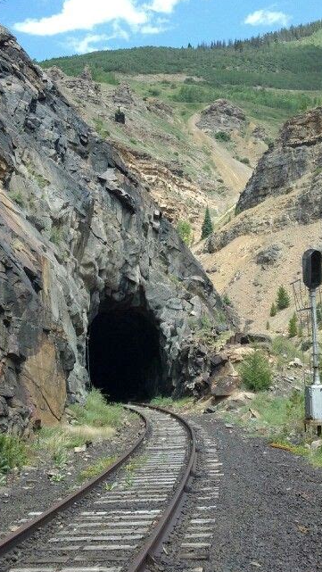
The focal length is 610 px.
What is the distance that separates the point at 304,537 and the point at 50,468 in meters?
5.84

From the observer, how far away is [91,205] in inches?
1068

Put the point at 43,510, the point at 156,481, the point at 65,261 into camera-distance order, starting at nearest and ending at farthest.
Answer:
the point at 43,510, the point at 156,481, the point at 65,261

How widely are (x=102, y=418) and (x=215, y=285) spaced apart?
158 ft

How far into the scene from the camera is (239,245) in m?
69.6

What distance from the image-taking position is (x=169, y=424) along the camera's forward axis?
63.2 feet

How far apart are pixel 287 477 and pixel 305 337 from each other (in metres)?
34.0

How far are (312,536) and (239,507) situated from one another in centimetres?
144

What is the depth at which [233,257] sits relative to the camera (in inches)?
2710

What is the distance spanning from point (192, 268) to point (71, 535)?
33.5m

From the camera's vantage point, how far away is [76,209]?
25.3 meters

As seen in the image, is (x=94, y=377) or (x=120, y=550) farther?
(x=94, y=377)

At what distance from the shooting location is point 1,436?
10.4 meters

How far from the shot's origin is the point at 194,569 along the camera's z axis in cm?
510

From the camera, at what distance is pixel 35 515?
7135 millimetres

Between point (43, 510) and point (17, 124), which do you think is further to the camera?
point (17, 124)

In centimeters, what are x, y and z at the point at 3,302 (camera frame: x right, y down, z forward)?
(-367, 37, 1416)

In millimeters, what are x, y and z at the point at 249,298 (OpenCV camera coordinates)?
(8776, 1224, 61037)

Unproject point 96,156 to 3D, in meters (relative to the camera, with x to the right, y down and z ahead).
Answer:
(-3.36, -6.76, 31.61)

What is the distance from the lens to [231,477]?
9521mm

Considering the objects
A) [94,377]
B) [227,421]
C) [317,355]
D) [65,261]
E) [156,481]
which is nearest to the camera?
[156,481]

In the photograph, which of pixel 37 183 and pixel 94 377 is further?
pixel 94 377

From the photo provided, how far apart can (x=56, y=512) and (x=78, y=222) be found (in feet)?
63.0
